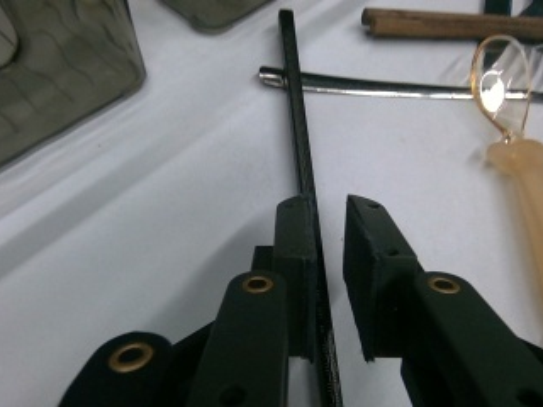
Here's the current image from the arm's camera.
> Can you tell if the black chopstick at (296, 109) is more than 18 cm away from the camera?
nope
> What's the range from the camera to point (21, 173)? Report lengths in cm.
12.2 cm
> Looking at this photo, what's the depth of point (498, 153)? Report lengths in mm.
134 mm
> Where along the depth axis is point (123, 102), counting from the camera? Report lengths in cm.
13.9 cm
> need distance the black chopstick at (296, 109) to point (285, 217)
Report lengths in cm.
6.7 cm
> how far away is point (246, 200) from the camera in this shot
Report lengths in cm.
12.4 cm
